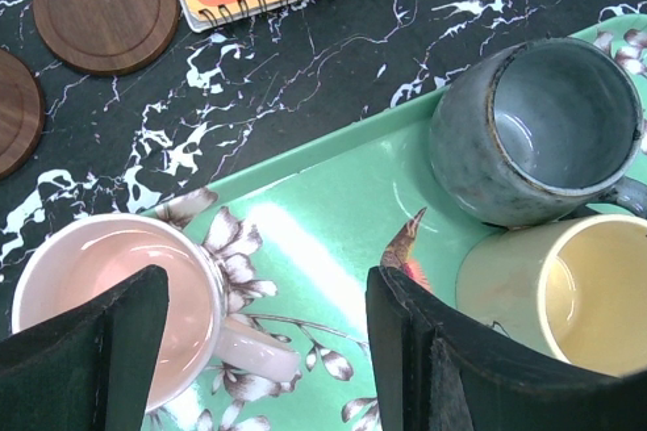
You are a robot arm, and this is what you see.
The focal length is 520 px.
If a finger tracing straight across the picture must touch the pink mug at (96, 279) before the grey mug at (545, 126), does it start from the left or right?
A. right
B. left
B.

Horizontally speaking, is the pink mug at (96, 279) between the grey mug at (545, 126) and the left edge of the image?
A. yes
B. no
A.

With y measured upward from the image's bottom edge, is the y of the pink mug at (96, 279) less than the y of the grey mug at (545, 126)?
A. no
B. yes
B.

